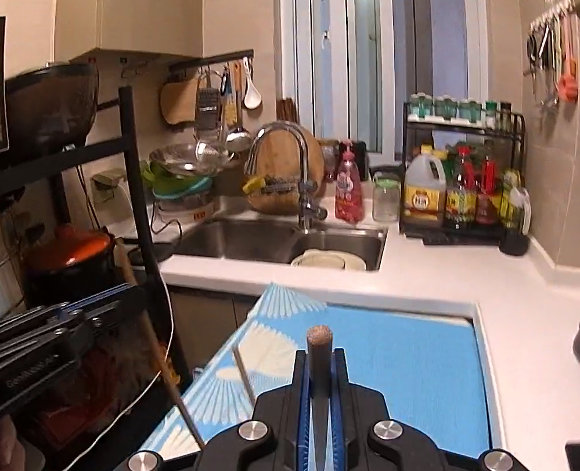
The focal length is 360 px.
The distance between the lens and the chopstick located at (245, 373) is 58.8 centimetres.
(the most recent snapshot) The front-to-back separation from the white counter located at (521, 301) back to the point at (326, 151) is 60.9 centimetres.
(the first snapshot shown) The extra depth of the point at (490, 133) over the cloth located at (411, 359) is 36.3 centimetres.
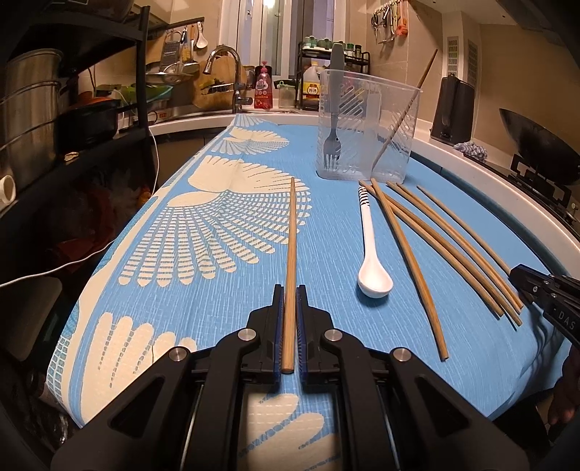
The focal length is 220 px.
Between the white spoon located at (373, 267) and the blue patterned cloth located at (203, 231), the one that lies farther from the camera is the blue patterned cloth.
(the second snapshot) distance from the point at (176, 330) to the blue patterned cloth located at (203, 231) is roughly 9.3 centimetres
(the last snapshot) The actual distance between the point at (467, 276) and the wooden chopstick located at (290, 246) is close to 14.9 centimetres.
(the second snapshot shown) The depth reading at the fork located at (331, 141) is 27.7 centimetres.
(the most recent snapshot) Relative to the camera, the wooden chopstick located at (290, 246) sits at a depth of 16.8 centimetres.
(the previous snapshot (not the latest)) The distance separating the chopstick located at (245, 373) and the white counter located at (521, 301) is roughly 61.5 centimetres.
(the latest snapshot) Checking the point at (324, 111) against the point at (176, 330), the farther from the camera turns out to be the point at (324, 111).
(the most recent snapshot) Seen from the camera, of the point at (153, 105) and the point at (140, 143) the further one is the point at (153, 105).
